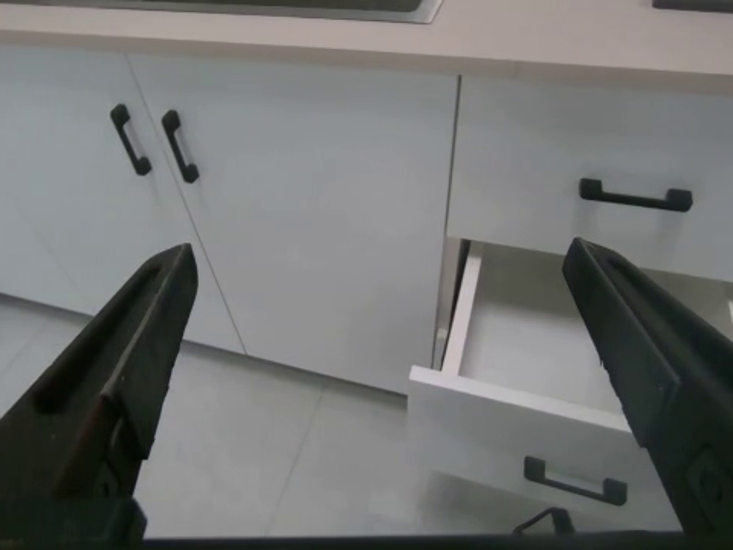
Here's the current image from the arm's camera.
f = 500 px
When the open white drawer at column 547, row 344 and pixel column 403, row 466 are compared by distance to the camera, the closer is the open white drawer at column 547, row 344.
The range from the camera to pixel column 622, row 55 is 450 millimeters.
The distance between the camera and pixel column 67, row 153 comes out to 715 millimeters.
The range from the camera to pixel column 594, row 446 is 499 millimeters.
The estimated depth of pixel column 104, row 226 from the camera is 820 millimeters.
The real-world distance between the open white drawer at column 547, row 344 and pixel column 414, row 373 is approximately 306 millimeters.
